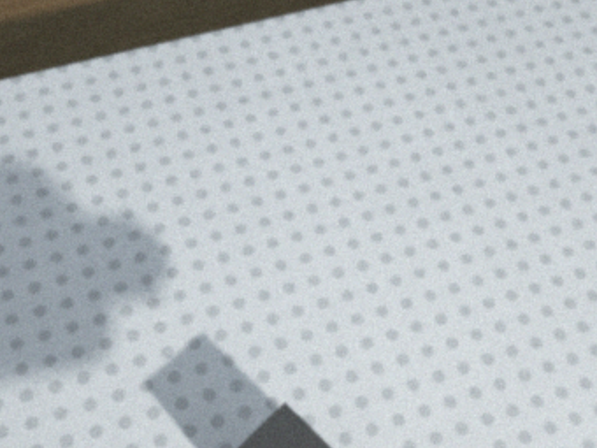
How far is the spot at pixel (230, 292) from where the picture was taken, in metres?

That's 0.322 m.

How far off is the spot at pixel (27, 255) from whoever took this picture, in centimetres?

Depth: 32.7 cm.

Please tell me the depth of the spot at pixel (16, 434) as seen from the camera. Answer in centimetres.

Around 28.7 cm.

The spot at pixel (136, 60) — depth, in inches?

The camera is 15.2 in from the spot at pixel (136, 60).

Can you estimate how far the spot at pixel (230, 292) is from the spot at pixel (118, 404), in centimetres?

Estimated: 6.9 cm.

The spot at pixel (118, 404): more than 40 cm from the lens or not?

No.

